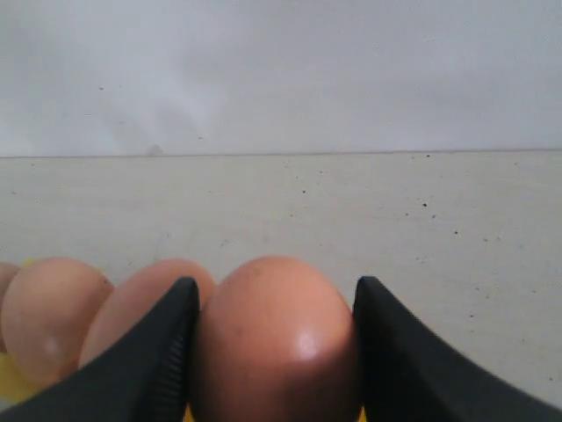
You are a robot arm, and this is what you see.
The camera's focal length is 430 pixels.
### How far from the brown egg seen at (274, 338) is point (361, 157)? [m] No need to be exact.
0.19 m.

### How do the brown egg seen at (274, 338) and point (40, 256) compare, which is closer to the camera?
The brown egg seen at (274, 338).

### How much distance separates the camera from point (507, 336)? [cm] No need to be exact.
15 cm.

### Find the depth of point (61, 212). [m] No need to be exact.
0.35 m.

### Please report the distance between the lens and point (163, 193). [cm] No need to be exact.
31 cm.

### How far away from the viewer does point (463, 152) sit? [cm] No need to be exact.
23 cm.

